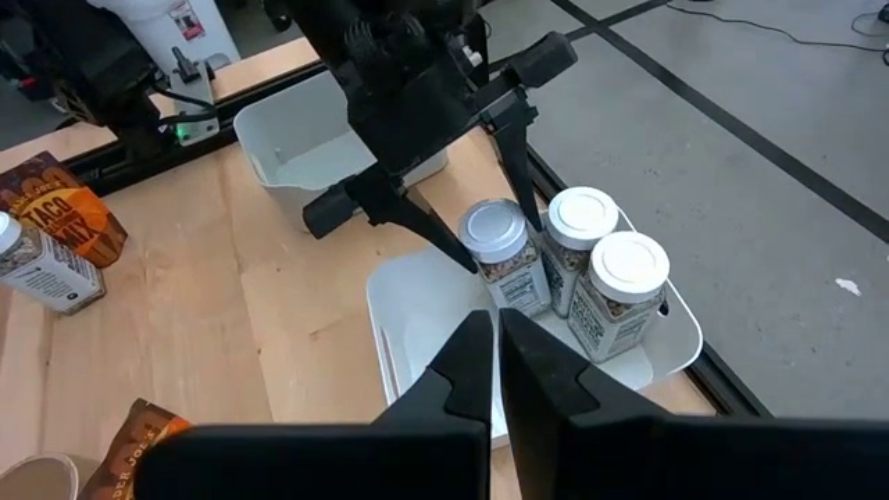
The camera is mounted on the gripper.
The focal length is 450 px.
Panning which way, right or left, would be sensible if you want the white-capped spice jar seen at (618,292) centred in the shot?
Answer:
Right
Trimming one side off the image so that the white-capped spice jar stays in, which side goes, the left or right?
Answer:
Left
